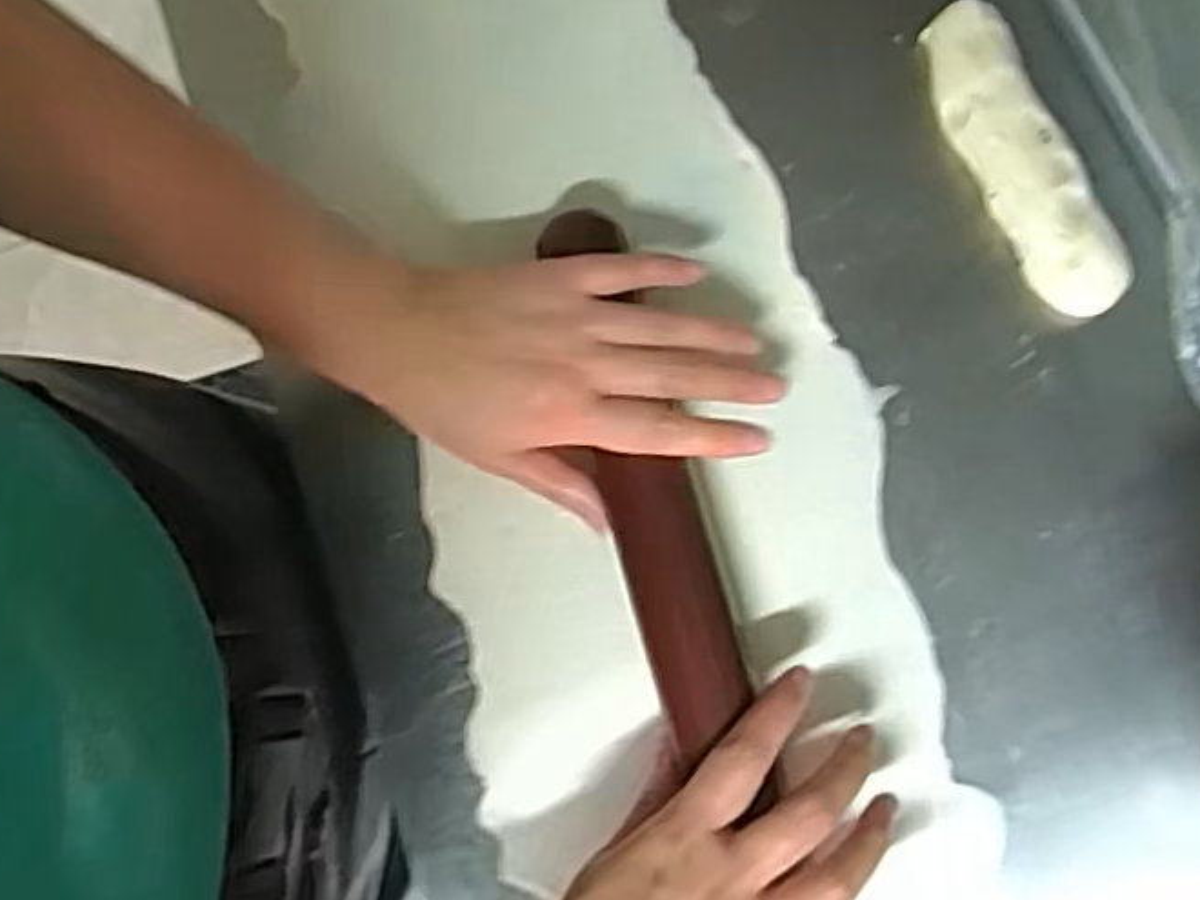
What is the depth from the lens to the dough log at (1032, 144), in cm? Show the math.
Edge pixels: (939, 12), (1102, 314)
Real size across the view ≈ 16.2 cm
Size in pixels = √((1102 - 939)² + (314 - 12)²) = 343 px
Focal length ≈ 1070 px
Depth = focal length × real size / size in pixels = 1070 × 16.2 / 343 = 50.5 cm
